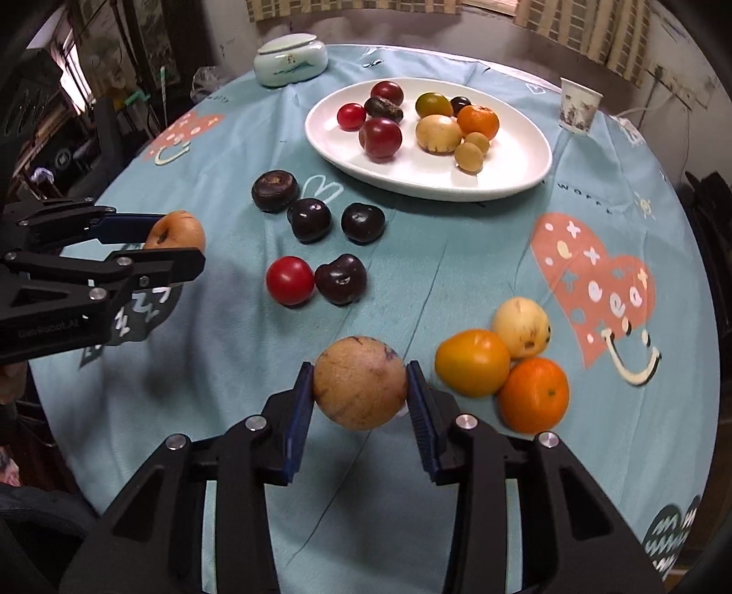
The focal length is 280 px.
Operator: Who's farther from the camera here, the spot at pixel (x=221, y=430) or the spot at pixel (x=518, y=211)? Answer in a sentence.
Robot: Looking at the spot at pixel (x=221, y=430) and the spot at pixel (x=518, y=211), the one further back is the spot at pixel (x=518, y=211).
Operator: Who's farther from the camera here, the spot at pixel (x=137, y=368) or the spot at pixel (x=379, y=459)? Answer in a sentence.
Robot: Looking at the spot at pixel (x=137, y=368) and the spot at pixel (x=379, y=459), the one further back is the spot at pixel (x=137, y=368).
Operator: Who's farther from the camera here, the spot at pixel (x=261, y=407) or the spot at pixel (x=176, y=200)? Answer in a sentence.
Robot: Looking at the spot at pixel (x=261, y=407) and the spot at pixel (x=176, y=200), the one further back is the spot at pixel (x=176, y=200).
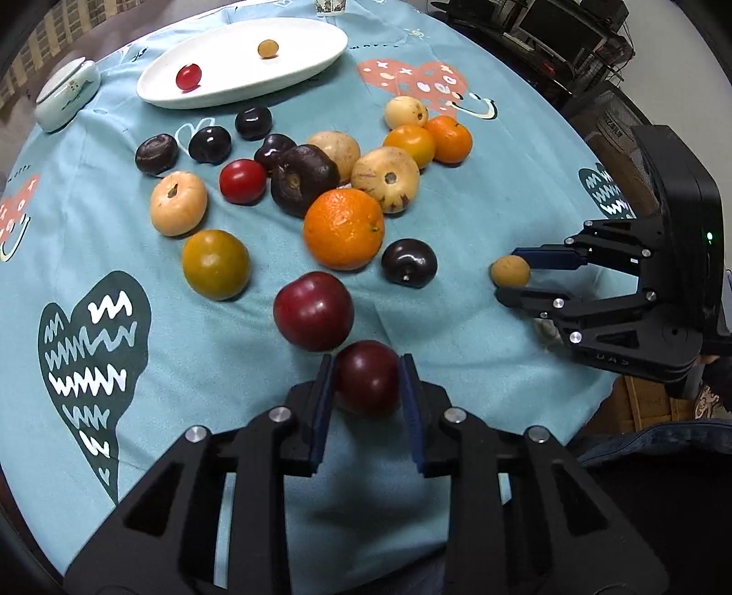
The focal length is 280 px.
Operator: Who's farther from the camera here, the spot at pixel (x=487, y=277) or the spot at pixel (x=244, y=326)? Answer in a sentence.
Robot: Looking at the spot at pixel (x=487, y=277) and the spot at pixel (x=244, y=326), the one further back is the spot at pixel (x=487, y=277).
Operator: Who's farther from the camera here, the spot at pixel (x=552, y=283) or the spot at pixel (x=444, y=412)? Answer in a sentence.
Robot: Looking at the spot at pixel (x=552, y=283) and the spot at pixel (x=444, y=412), the one further back is the spot at pixel (x=552, y=283).
Operator: Who's farther from the camera here, the spot at pixel (x=590, y=378) or the spot at pixel (x=137, y=398)? Answer in a sentence.
Robot: Looking at the spot at pixel (x=590, y=378) and the spot at pixel (x=137, y=398), the one further back is the spot at pixel (x=590, y=378).
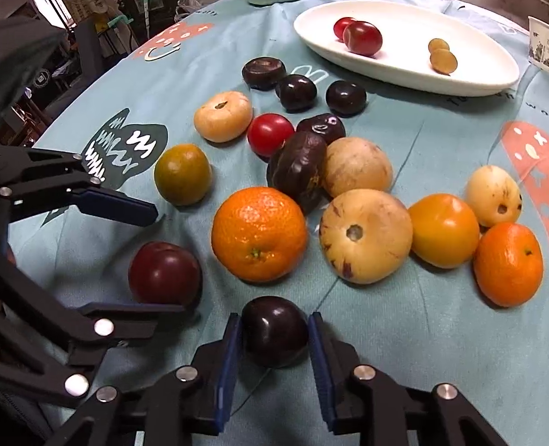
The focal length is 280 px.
Operator: Who's farther from the camera here, the spot at pixel (x=378, y=65) or the spot at pixel (x=158, y=341)? Answer in a sentence.
Robot: Looking at the spot at pixel (x=378, y=65) and the spot at pixel (x=158, y=341), the one further back is the spot at pixel (x=378, y=65).
Operator: Who's farther from the camera here, the spot at pixel (x=126, y=263) or the spot at pixel (x=359, y=301)? Answer in a sentence.
Robot: Looking at the spot at pixel (x=126, y=263) and the spot at pixel (x=359, y=301), the one further back is the spot at pixel (x=126, y=263).
Operator: Who's farther from the camera here, the spot at pixel (x=203, y=144) or the spot at pixel (x=99, y=306)? Answer in a sentence.
Robot: Looking at the spot at pixel (x=203, y=144) and the spot at pixel (x=99, y=306), the one further back is the spot at pixel (x=203, y=144).
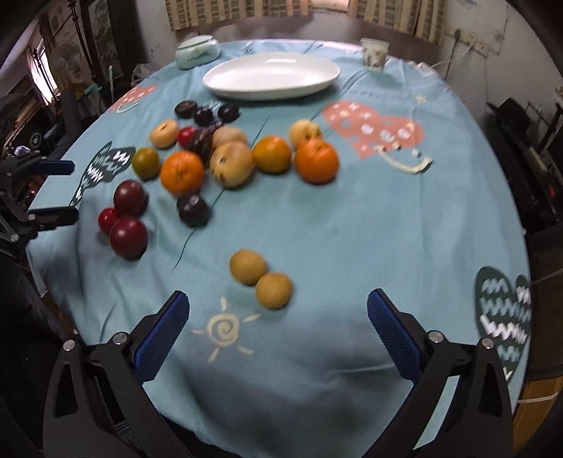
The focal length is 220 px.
Operator: Who's farther from the camera here, the spot at pixel (x=196, y=251) or the spot at pixel (x=221, y=350)? Answer in a sentence.
Robot: Looking at the spot at pixel (x=196, y=251) and the spot at pixel (x=221, y=350), the one further back is the spot at pixel (x=196, y=251).
Operator: Who's farther from the camera here, the spot at pixel (x=119, y=123) or the spot at pixel (x=298, y=221)? Answer in a sentence.
Robot: Looking at the spot at pixel (x=119, y=123) and the spot at pixel (x=298, y=221), the one further back is the spot at pixel (x=119, y=123).
Operator: Who's farther from the camera here, the spot at pixel (x=372, y=379) or the spot at pixel (x=193, y=72)? Answer in a sentence.
Robot: Looking at the spot at pixel (x=372, y=379) and the spot at pixel (x=193, y=72), the one further back is the spot at pixel (x=193, y=72).
